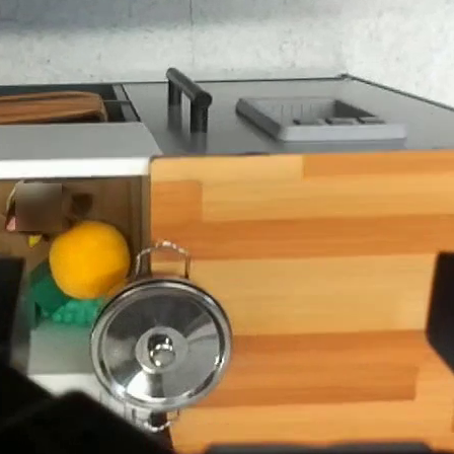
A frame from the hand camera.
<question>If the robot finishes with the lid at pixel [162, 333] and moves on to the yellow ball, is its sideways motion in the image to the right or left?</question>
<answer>left</answer>
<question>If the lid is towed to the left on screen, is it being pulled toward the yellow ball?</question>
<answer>yes</answer>
